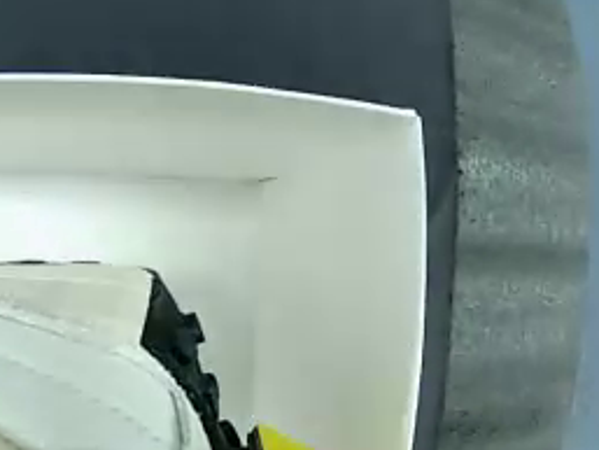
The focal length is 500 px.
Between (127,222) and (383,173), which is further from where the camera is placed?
(127,222)

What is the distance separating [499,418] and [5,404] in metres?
0.309

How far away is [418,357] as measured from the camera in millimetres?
105

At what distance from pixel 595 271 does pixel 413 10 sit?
0.745ft

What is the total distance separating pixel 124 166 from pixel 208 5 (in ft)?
0.340

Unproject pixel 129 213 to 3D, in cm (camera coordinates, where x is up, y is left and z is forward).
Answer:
(0.6, 7.9, 22.1)

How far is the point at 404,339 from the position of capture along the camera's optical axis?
0.356 feet

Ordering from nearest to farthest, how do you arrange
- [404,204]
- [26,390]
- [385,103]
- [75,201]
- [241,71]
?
1. [26,390]
2. [404,204]
3. [75,201]
4. [241,71]
5. [385,103]

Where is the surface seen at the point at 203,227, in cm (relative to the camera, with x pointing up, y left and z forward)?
(-0.1, 4.5, 23.1)

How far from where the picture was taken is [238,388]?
0.768 feet

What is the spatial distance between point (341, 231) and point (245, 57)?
5.44 inches

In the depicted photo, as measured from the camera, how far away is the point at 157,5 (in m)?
0.231

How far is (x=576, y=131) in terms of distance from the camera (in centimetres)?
31.9

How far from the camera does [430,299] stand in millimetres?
270

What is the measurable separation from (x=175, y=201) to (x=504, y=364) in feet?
0.742

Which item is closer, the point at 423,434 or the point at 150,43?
the point at 150,43

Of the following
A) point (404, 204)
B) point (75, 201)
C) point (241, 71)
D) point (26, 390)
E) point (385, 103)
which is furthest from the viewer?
point (385, 103)

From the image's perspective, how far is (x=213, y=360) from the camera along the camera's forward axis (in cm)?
23.1

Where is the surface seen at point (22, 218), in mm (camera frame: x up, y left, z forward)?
(4, 130, 206)

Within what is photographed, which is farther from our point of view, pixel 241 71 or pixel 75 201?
pixel 241 71

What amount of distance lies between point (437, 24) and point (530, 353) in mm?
218

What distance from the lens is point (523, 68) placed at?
0.303 meters

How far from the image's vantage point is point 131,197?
221 mm
